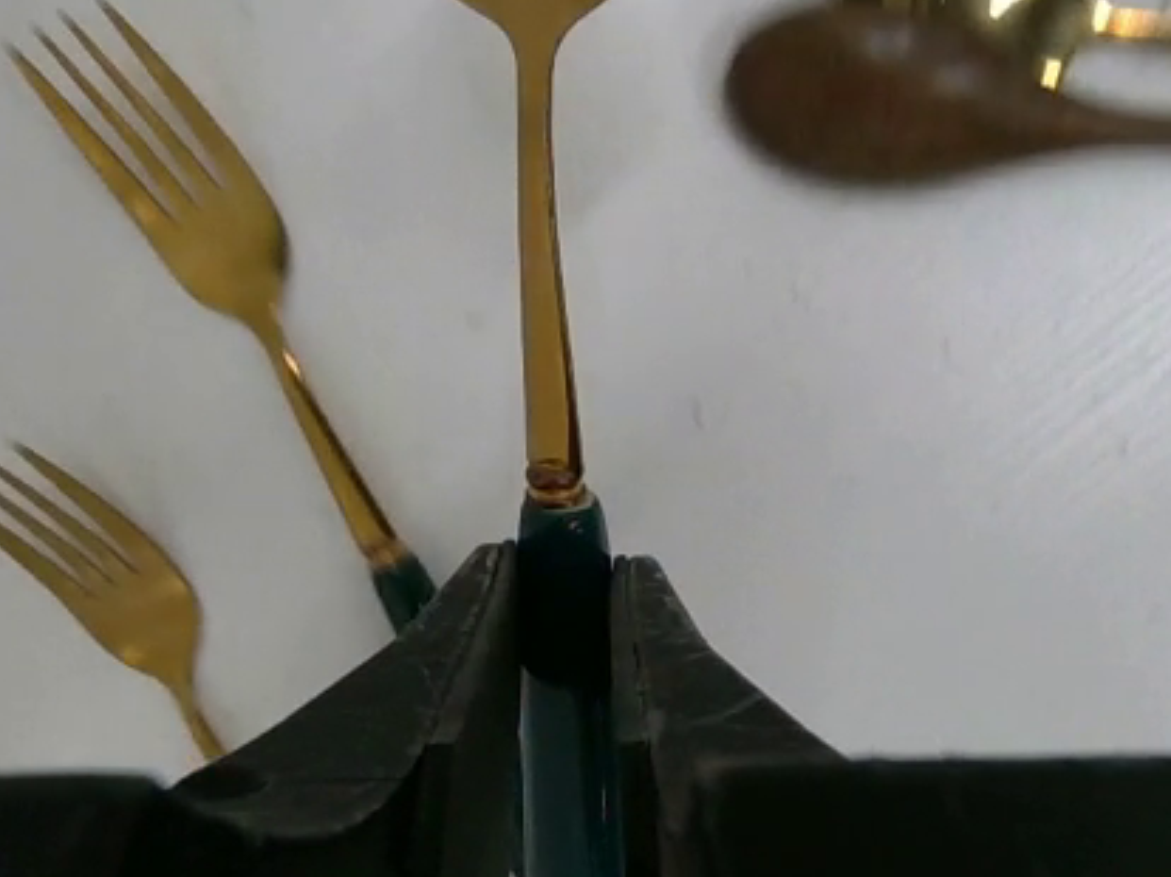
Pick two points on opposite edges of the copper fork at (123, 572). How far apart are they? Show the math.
Actual size ≈ 2.3 cm
Edge pixels: (78, 620), (155, 541)
Size in pixels = √((155 - 78)² + (620 - 541)²) = 110 px
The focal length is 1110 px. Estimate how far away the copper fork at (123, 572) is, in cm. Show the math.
Depth = focal length · actual size / size in pixels = 1110 · 2.3 / 110 = 23.2 cm
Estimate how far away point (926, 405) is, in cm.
21.1
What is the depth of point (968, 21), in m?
0.188
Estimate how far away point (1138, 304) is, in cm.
20.6
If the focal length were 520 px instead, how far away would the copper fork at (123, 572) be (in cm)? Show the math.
Depth = focal length · actual size / size in pixels = 520 · 2.3 / 110 = 10.9 cm
